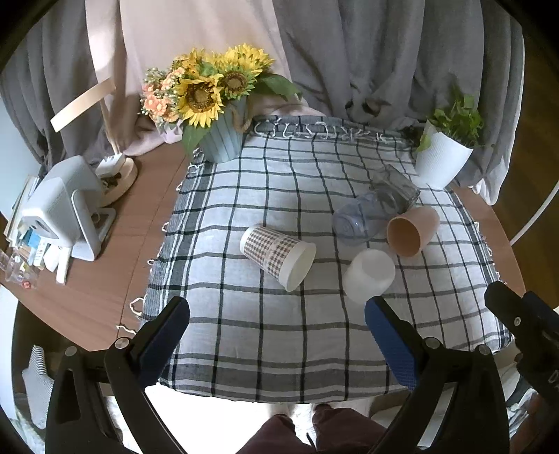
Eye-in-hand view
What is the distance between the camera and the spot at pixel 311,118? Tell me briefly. The depth of the spot at pixel 311,118 is 52.4 centimeters.
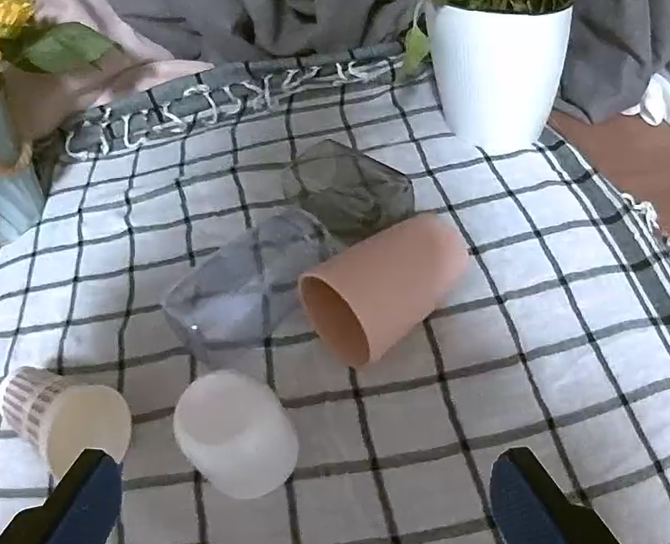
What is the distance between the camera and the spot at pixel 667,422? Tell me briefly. The depth of the spot at pixel 667,422 is 29.1 centimeters.
